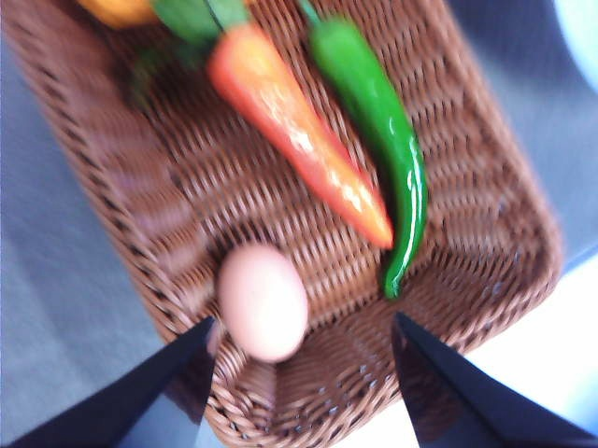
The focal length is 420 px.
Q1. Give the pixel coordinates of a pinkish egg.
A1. [263, 301]

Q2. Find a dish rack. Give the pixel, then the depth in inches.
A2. Not found

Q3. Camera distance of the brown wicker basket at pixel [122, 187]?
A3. Approx. 7.4 inches

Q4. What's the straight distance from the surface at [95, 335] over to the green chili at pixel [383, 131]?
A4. Approx. 7.7 inches

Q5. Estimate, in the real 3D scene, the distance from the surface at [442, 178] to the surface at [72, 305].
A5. Approx. 8.7 inches

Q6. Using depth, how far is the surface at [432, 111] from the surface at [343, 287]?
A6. Approx. 4.5 inches

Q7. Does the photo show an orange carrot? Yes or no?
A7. Yes

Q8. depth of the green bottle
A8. Not in the image

